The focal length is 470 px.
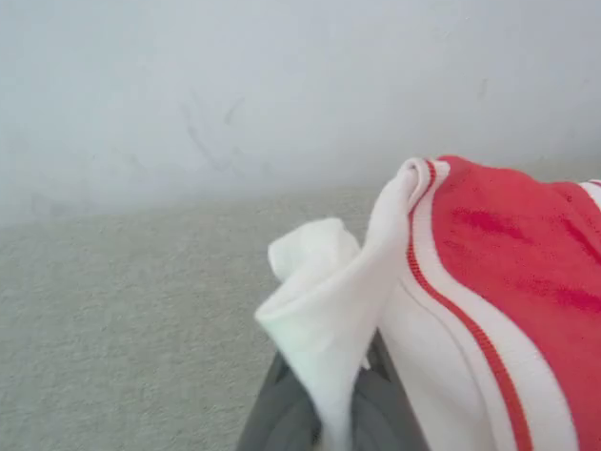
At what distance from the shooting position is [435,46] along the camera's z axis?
380 mm

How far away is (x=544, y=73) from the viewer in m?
0.400

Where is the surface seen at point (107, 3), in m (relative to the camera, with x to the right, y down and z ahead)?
(-0.136, -0.158, 0.352)

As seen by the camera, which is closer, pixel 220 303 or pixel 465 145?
pixel 220 303

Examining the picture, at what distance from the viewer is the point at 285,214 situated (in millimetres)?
306

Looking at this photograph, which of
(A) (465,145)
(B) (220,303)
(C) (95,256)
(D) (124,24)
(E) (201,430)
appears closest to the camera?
(E) (201,430)

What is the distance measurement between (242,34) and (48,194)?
0.253 metres

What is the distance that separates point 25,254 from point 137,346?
4.56 inches

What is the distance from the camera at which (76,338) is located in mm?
242

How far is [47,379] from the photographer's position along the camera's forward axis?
0.226 meters

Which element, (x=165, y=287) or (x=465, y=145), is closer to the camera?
(x=165, y=287)

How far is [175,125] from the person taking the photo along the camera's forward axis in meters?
0.428

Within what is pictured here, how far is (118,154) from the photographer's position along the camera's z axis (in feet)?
1.468

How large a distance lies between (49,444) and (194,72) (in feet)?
0.940

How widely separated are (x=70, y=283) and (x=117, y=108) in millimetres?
194

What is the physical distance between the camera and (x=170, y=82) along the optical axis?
39.8 cm

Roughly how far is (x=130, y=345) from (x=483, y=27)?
0.342 metres

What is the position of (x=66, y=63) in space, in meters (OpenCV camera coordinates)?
(-0.179, -0.124, 0.383)

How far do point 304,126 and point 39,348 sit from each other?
276mm

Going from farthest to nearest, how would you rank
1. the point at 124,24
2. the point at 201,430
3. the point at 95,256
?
the point at 124,24 > the point at 95,256 > the point at 201,430

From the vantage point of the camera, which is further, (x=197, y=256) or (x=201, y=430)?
(x=197, y=256)

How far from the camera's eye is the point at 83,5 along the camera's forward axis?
1.156ft

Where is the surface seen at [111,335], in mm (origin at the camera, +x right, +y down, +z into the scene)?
(-93, 55, 242)
